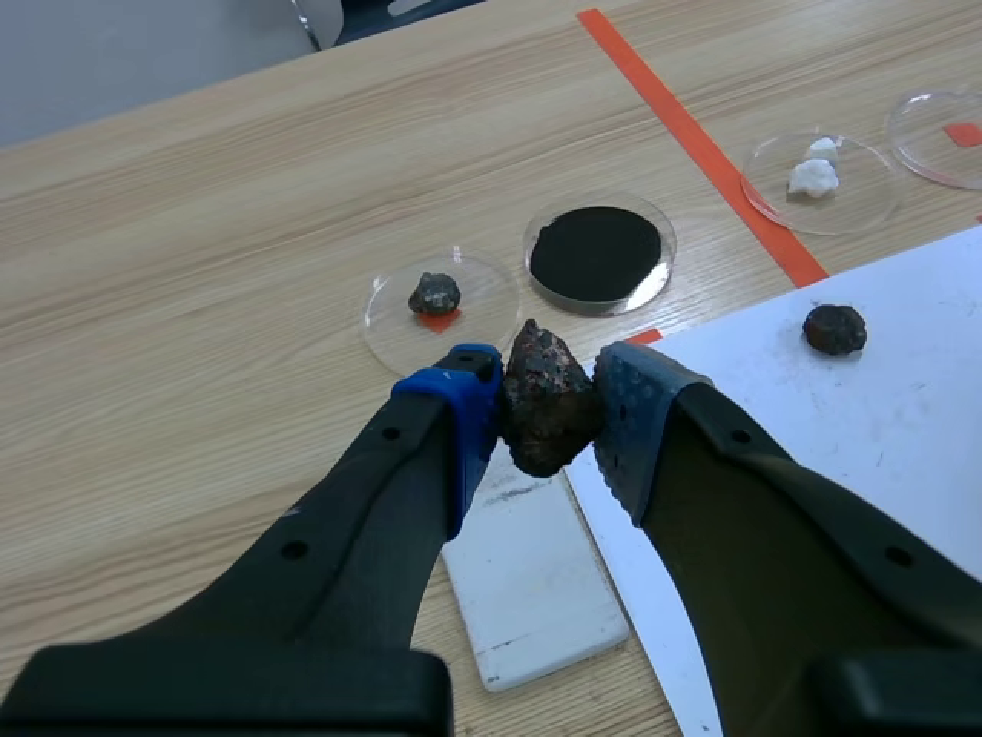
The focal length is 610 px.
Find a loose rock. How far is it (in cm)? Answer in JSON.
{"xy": [835, 327], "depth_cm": 29.1}
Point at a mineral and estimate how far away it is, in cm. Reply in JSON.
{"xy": [547, 393], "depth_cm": 13.0}
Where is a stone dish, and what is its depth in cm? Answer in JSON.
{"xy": [401, 318], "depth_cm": 34.7}
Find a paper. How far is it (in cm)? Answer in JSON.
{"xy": [875, 415], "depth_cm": 28.1}
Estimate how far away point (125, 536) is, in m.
0.295
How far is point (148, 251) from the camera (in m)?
0.406
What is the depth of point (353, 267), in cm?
37.4
